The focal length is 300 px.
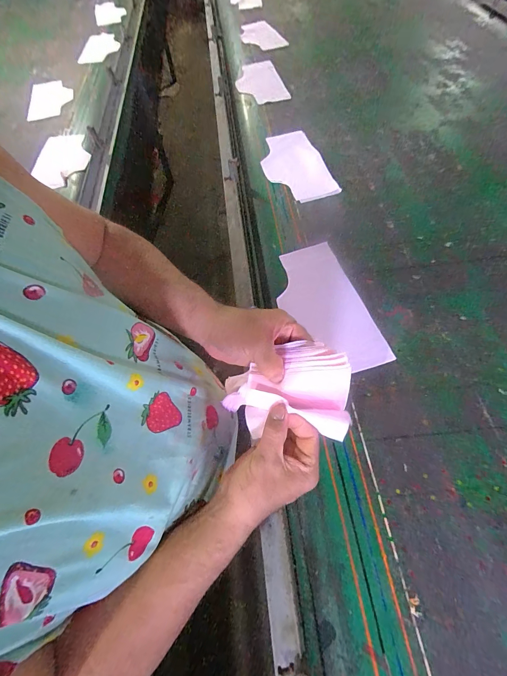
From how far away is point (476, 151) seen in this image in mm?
836

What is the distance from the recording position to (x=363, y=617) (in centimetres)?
39.4

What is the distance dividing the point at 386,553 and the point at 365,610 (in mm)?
73

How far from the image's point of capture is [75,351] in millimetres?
243

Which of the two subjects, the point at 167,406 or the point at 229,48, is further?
the point at 229,48

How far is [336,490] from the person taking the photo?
0.47 meters

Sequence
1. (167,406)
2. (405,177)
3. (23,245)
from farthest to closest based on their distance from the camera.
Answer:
(405,177), (167,406), (23,245)

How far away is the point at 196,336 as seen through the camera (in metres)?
0.37

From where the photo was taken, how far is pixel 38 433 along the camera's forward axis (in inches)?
8.77

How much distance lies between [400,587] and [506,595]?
135 mm

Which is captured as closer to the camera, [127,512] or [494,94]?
[127,512]

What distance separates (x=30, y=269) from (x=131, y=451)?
0.18 m

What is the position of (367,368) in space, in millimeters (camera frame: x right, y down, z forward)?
(213, 57, 562)

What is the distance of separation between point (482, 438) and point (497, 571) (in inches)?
6.97

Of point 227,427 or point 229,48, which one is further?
point 229,48

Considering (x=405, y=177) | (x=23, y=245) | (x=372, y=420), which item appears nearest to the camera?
(x=23, y=245)

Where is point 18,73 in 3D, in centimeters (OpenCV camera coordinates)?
(-112.5, -126.8, 144.3)

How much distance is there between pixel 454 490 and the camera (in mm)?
458

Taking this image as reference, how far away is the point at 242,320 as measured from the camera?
35.0 cm

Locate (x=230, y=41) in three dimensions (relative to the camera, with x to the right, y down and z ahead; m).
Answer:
(-0.116, -1.483, 1.505)

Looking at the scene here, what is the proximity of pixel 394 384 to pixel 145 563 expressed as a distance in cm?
45.8

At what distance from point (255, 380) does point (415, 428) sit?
32.5 cm

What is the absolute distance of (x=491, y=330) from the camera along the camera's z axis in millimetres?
589
